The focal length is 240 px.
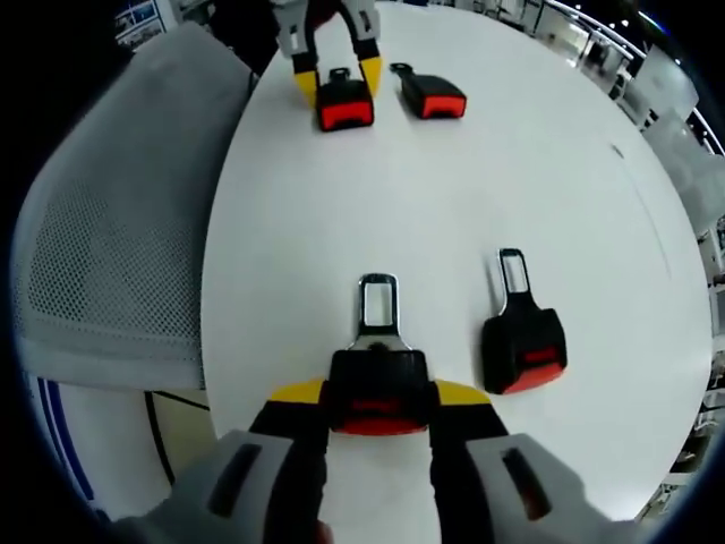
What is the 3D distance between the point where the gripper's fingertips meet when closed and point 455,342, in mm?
52

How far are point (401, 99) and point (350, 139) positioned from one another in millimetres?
92

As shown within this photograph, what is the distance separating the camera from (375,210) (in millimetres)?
160

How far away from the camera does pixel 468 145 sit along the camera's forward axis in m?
0.180

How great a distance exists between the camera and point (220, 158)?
8.71 inches

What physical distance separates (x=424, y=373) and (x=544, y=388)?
0.309ft

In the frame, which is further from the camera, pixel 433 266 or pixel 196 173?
pixel 196 173

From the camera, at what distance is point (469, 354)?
0.424 ft

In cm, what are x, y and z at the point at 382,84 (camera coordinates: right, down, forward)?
(1.4, -23.1, 21.8)

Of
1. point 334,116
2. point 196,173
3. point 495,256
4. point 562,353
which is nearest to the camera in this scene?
point 562,353

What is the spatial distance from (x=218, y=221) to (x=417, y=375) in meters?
0.182

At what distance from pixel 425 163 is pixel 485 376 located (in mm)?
160

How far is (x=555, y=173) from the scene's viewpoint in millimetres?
173

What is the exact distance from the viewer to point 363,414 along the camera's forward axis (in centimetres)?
10.0

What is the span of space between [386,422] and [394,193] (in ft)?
0.475

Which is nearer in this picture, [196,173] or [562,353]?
[562,353]

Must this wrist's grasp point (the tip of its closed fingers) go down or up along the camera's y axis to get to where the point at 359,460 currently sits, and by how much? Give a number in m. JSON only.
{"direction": "down", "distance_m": 0.046}

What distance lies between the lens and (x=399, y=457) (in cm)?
11.1

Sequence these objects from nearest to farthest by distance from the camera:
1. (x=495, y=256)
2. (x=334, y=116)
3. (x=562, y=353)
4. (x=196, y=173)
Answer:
(x=562, y=353) → (x=495, y=256) → (x=334, y=116) → (x=196, y=173)

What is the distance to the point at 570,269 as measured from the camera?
0.143 m

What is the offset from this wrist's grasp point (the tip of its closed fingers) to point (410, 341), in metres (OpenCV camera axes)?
(0.019, -0.025, 0.008)

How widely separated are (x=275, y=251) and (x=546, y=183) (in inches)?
9.52

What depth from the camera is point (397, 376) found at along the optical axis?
110 mm

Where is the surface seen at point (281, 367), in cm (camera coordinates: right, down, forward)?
(-5.3, 5.4, 13.0)

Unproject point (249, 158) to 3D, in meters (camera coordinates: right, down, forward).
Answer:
(-0.113, -0.112, 0.184)

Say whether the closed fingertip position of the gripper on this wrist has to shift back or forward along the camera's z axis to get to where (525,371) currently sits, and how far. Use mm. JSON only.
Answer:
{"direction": "back", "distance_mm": 26}

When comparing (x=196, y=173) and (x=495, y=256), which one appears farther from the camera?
(x=196, y=173)
